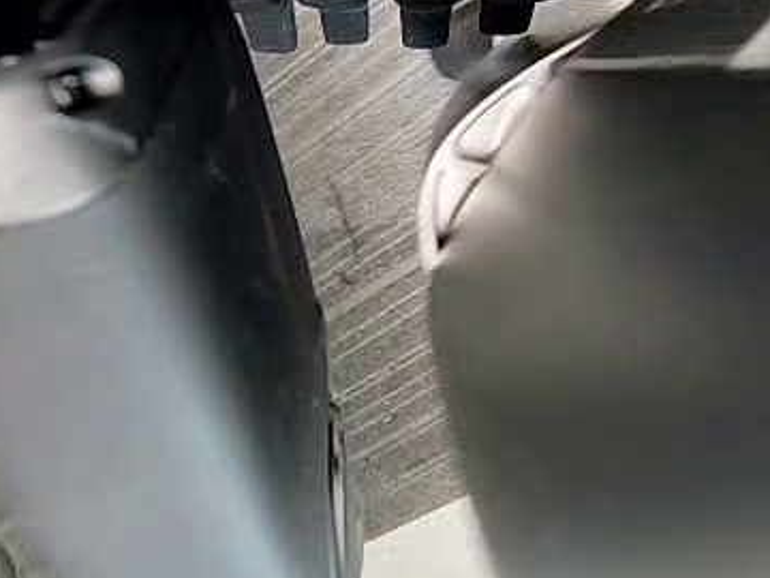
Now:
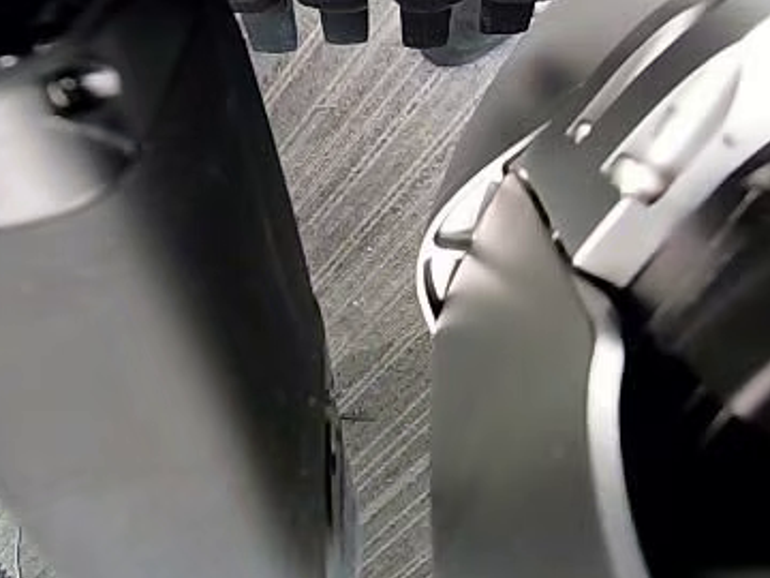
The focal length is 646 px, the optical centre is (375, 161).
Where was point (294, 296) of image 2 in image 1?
on the gripper
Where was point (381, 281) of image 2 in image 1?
hidden
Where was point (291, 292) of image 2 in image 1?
on the gripper
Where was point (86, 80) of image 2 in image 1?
on the gripper
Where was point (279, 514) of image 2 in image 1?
on the gripper
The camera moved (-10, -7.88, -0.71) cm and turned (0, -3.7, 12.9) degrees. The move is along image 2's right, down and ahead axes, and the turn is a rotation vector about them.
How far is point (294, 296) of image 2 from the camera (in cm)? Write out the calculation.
In image 1: it moves with the camera, so can't triangulate
Depth ≈ 7.4 cm
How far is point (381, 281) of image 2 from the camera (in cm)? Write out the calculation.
In image 1: hidden, so can't triangulate
Depth ≈ 67.9 cm
